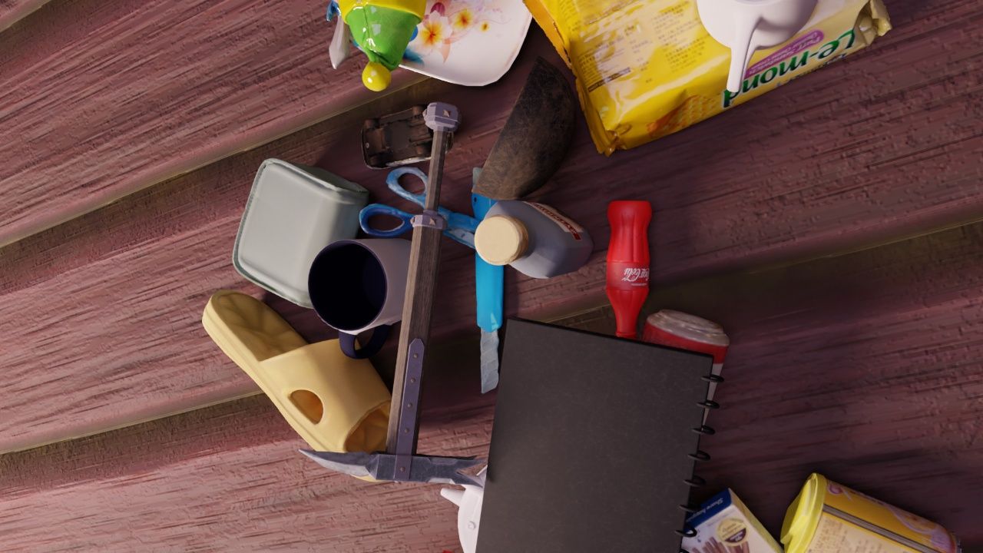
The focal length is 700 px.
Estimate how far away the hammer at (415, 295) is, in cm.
58.0
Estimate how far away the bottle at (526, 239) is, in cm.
55.6
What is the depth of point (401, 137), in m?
0.637
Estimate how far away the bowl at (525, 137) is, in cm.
57.9
